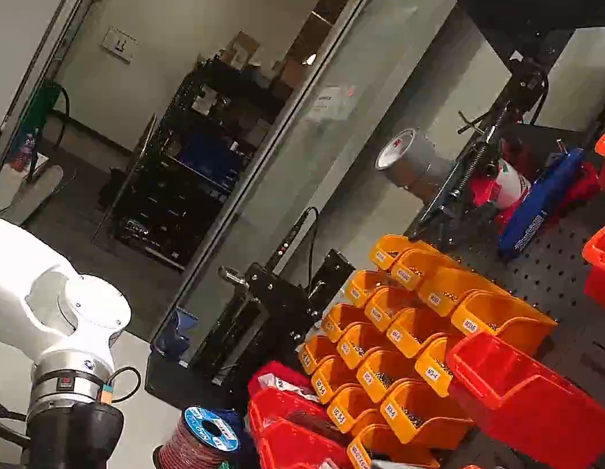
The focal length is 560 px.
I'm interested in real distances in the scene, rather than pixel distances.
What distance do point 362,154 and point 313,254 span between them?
12.58 inches

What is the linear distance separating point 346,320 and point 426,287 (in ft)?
0.740

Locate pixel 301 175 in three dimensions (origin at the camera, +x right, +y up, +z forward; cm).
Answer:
(0.6, 21.3, 201.1)

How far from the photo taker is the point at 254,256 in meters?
2.057

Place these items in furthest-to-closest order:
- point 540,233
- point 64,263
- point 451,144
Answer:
1. point 451,144
2. point 540,233
3. point 64,263

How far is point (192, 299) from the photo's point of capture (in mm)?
2482

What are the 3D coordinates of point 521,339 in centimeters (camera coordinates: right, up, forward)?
(26.6, -12.1, 69.0)

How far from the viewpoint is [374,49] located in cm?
198.1

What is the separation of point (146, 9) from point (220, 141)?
1447 millimetres

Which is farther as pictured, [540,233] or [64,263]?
[540,233]

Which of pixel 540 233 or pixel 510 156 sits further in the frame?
pixel 510 156

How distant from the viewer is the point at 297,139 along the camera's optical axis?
228.7 centimetres

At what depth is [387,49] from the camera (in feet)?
6.157

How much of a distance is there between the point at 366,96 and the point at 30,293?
149.5 centimetres

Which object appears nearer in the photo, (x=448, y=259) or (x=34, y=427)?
(x=34, y=427)

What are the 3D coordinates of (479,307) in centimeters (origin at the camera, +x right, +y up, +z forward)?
(23.3, -9.2, 75.3)

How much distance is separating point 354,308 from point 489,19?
574 millimetres

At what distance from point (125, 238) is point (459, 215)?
4.175m

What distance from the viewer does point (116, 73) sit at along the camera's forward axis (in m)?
5.134

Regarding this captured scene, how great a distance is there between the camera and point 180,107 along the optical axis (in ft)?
15.572

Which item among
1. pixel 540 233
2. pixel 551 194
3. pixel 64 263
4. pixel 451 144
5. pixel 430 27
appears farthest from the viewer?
pixel 430 27

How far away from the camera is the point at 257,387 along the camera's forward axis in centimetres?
94.0

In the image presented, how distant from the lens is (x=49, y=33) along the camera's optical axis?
2.265 m
